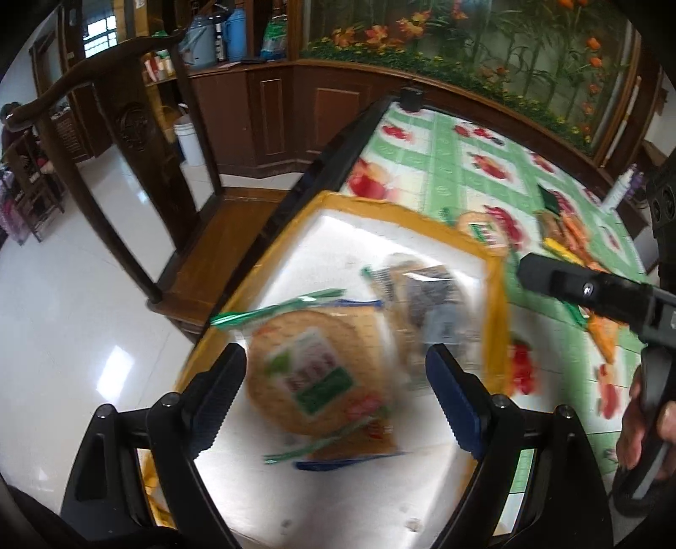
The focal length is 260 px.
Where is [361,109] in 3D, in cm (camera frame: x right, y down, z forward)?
(13.6, -85.6, 110.8)

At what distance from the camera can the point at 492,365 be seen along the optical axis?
157 mm

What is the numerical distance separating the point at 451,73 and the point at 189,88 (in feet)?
3.750

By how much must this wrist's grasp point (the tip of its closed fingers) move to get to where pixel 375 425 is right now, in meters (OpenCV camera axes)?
(0.025, 0.054, 0.007)

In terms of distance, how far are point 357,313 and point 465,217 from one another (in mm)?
186

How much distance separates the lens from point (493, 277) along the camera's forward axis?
0.670 feet

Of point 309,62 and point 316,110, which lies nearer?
point 309,62

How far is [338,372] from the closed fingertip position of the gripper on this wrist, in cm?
1.8

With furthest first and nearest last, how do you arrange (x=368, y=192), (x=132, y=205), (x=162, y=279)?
(x=132, y=205), (x=162, y=279), (x=368, y=192)

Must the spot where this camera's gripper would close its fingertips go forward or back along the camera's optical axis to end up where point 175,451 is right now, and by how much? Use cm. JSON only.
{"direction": "back", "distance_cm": 8.3}

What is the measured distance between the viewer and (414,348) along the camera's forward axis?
0.574 feet

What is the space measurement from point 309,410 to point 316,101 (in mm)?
1412

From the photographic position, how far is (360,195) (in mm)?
291

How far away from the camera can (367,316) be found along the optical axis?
7.13 inches

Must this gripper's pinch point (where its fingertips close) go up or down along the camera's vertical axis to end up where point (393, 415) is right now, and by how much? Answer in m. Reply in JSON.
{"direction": "down", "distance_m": 0.059}

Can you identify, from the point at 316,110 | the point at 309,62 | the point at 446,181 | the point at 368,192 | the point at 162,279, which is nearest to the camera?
the point at 368,192

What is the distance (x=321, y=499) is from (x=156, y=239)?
1.494m

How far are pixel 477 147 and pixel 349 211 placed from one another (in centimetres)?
40.8

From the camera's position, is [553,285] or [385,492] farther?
[385,492]

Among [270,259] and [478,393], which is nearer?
[478,393]

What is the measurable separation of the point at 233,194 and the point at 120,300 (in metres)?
0.893

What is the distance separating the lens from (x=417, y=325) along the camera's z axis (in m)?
0.178

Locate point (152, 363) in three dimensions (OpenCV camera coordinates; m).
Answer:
(-0.731, 0.340, 0.815)

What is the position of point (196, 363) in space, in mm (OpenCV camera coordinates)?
(-79, 49, 128)

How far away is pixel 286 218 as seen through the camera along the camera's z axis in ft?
0.883

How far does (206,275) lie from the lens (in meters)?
0.517

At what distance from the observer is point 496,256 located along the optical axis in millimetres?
204
